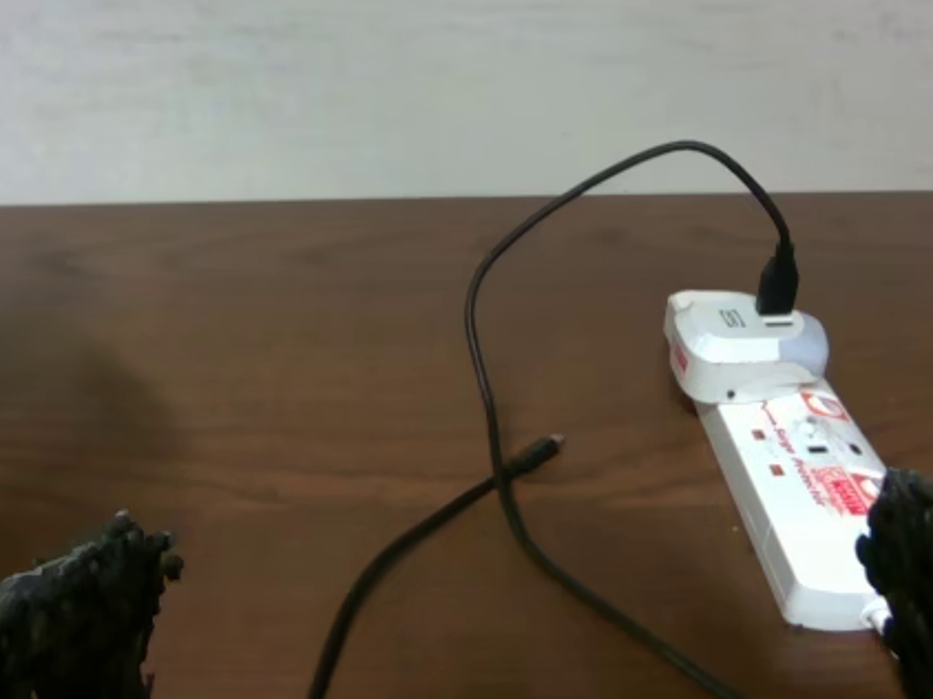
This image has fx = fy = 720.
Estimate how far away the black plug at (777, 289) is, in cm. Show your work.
Actual size ~ 3.2 cm
Edges: (777, 248), (777, 315)
Apparent size = 315 - 248 = 67 px
Distance = focal length * actual size / apparent size = 720 * 3.2 / 67 = 34.4 cm
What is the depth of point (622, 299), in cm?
46.8
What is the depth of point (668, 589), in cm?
28.1
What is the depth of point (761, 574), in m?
0.286
